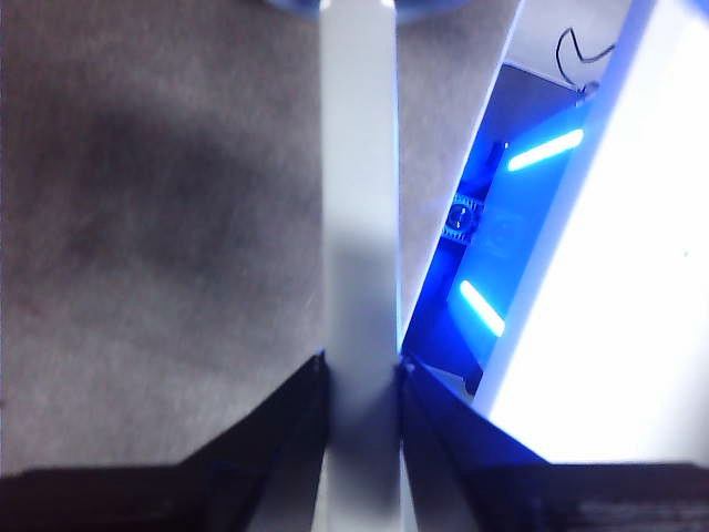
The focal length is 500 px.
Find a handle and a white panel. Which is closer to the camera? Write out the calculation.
Handle: pixel (360, 221), depth ≈ 11.3 cm
White panel: pixel (620, 277), depth ≈ 22.3 cm
Comparison: 11.3 < 22.3
Answer: handle
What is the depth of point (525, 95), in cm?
88.9
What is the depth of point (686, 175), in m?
0.217
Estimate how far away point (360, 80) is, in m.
0.111
